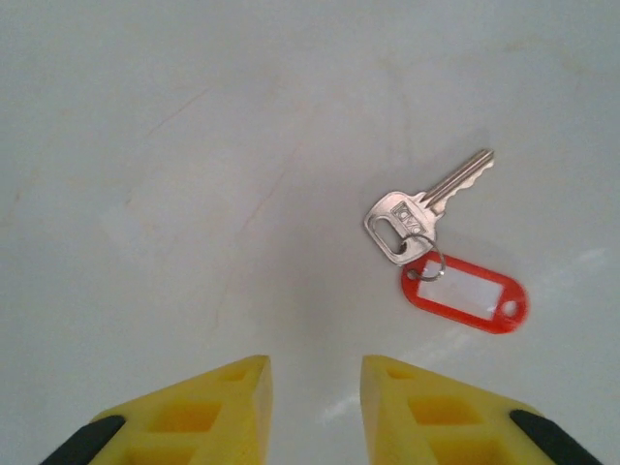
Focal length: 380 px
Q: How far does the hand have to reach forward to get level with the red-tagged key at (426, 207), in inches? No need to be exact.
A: 2 in
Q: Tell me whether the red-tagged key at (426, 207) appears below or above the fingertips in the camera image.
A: Above
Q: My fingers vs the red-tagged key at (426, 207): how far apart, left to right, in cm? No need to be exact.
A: Right: 4 cm
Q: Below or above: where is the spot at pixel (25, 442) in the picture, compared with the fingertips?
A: Below
